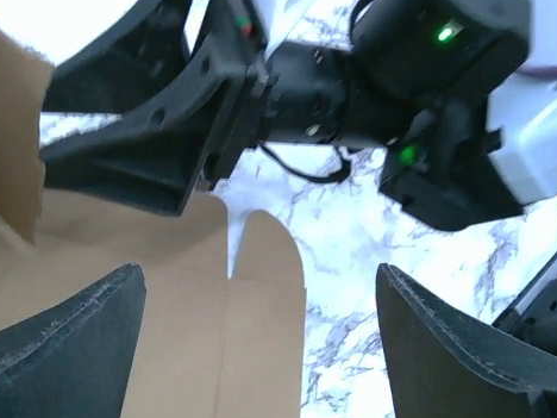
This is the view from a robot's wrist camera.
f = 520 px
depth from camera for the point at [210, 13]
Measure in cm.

23.8 centimeters.

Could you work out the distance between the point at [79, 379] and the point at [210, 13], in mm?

186 millimeters.

